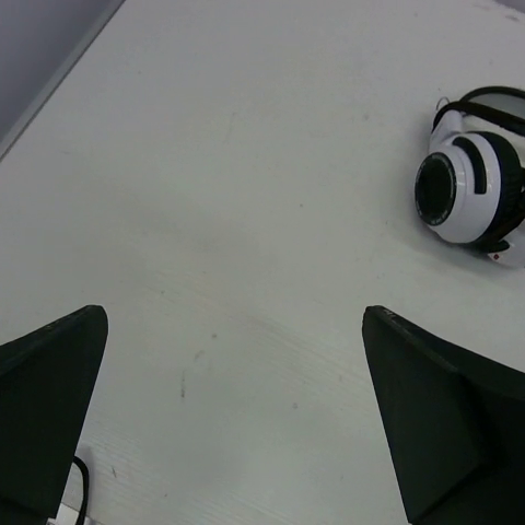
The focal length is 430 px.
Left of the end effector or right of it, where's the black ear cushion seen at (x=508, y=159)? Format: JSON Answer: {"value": "right"}
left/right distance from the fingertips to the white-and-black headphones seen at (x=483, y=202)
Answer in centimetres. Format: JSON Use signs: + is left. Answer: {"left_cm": -19.5}
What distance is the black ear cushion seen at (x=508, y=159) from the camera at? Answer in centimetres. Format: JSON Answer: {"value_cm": 34.2}
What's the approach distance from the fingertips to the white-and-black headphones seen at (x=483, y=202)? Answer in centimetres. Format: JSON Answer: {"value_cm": 17.6}
